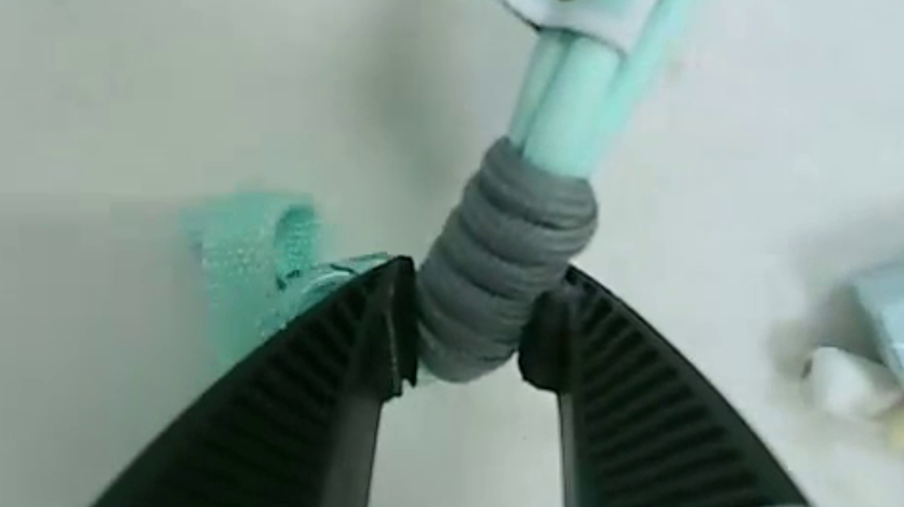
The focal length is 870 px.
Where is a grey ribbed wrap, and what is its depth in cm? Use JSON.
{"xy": [507, 243], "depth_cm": 11.9}
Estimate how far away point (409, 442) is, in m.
0.169
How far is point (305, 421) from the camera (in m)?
0.098
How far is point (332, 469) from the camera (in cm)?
9.2
